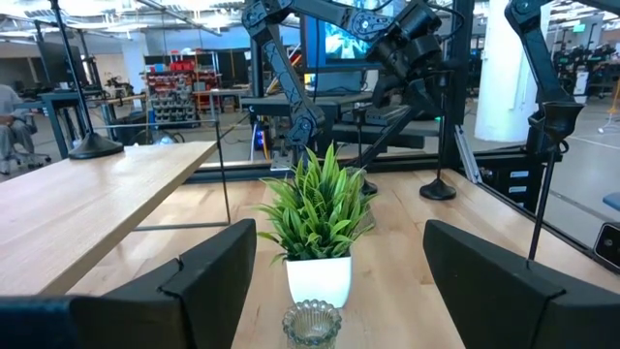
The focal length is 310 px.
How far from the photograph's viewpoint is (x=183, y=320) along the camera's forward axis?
0.06m

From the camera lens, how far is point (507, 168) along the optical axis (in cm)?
75.3

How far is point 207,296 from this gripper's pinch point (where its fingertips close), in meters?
0.05

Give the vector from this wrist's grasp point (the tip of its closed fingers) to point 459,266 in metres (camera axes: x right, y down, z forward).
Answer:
(0.030, 0.005, -0.024)

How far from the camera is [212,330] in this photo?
2.84 inches

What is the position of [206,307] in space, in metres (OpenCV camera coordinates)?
(-0.023, 0.029, 0.069)

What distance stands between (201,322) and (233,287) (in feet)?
0.06

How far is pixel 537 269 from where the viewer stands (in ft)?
0.23

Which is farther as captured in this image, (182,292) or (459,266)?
(459,266)

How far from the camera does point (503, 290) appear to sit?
6.9 cm

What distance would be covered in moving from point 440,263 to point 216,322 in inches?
2.61

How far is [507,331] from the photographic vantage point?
0.07 m

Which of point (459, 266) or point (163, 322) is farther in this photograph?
point (459, 266)

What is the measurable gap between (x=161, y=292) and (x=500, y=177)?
2.809 feet

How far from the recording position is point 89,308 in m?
0.04

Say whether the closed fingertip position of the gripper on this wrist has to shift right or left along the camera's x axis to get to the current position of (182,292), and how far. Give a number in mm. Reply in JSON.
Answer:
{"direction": "left", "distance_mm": 35}

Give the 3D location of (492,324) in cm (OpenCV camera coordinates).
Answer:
(4.2, 3.4, 7.3)

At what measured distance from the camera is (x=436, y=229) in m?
0.10

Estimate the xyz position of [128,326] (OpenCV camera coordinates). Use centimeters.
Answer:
(-2.6, 2.1, 4.4)

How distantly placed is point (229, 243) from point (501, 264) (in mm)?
67

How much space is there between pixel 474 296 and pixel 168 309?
72mm

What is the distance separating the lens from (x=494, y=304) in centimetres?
7.2
